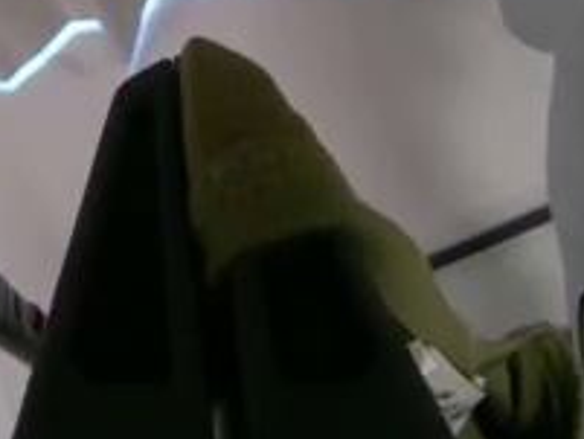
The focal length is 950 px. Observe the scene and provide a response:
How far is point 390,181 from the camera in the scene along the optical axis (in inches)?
51.05

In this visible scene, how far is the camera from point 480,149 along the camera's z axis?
1.305 meters

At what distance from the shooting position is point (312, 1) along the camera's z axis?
4.581 ft

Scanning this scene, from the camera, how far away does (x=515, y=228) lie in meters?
1.257

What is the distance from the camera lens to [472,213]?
1.275 metres

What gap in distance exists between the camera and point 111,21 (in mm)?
1345

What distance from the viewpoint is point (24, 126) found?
1356 mm
